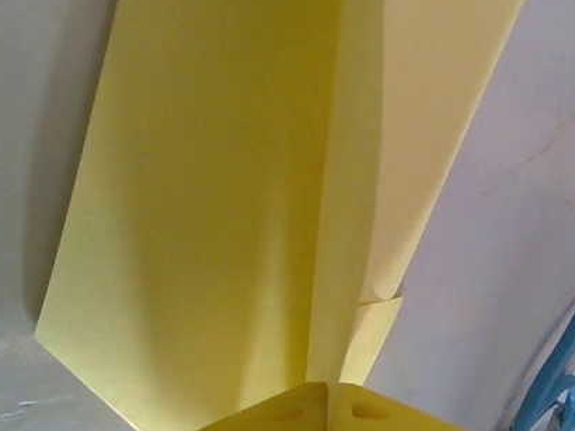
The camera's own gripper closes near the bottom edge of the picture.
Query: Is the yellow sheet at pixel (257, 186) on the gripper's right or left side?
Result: left
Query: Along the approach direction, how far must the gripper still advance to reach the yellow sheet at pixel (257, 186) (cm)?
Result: 2.3
